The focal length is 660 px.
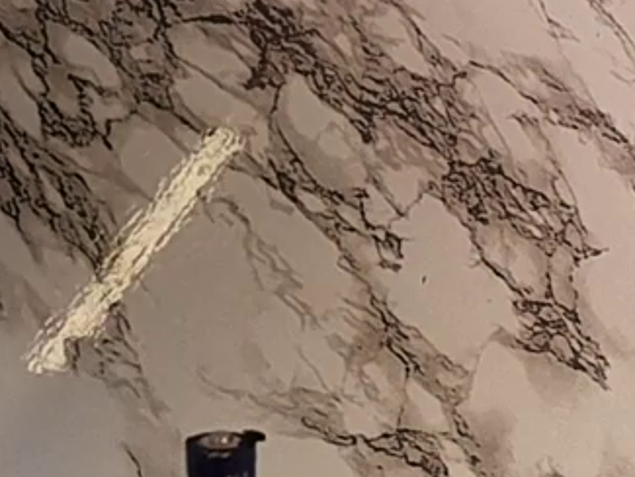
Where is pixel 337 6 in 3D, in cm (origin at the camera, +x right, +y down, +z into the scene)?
(0.8, -7.6, 21.0)

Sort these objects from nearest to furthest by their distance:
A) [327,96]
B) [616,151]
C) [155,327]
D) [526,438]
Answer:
[155,327], [327,96], [526,438], [616,151]

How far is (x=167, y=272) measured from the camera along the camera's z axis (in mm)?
178

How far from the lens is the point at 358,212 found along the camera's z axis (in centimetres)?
20.8

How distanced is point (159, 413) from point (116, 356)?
0.066 feet

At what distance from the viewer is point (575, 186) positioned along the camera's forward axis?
258mm

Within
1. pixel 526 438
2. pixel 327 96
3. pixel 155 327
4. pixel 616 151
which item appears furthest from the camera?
pixel 616 151

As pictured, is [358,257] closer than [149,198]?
No

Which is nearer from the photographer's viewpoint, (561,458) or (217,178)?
(217,178)

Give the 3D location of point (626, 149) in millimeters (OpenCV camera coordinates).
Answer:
(141, -38, 278)

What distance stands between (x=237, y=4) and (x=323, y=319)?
10.0 cm

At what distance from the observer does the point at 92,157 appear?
170 mm

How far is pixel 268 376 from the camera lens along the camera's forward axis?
191 millimetres

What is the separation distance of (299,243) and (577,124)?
0.141 m

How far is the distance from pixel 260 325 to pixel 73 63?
0.302ft

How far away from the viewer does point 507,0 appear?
24.9cm

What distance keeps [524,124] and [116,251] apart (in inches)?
6.35

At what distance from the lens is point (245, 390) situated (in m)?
0.187

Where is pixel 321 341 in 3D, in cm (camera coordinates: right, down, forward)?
(0.1, 3.1, 19.9)

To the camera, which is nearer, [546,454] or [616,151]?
[546,454]

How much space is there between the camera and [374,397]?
0.679ft

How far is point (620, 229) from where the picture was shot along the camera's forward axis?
0.890 feet

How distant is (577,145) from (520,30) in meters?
0.053
